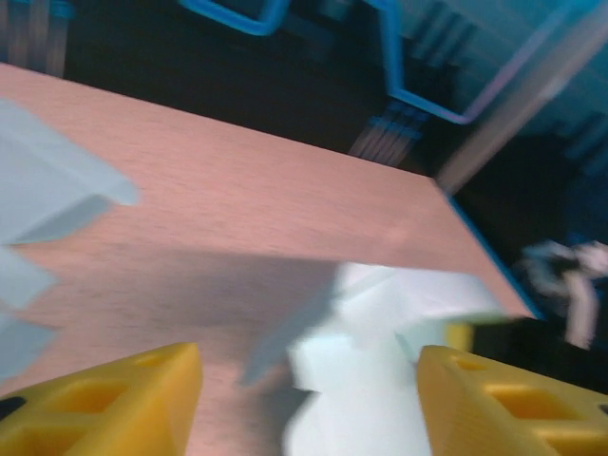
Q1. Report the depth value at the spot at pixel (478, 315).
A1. 29.2 cm

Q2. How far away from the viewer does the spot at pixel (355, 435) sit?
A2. 31.9 cm

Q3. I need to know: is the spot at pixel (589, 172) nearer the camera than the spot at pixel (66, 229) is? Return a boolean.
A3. false

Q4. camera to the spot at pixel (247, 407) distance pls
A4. 30.4 cm

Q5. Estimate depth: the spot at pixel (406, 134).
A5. 74.3 cm

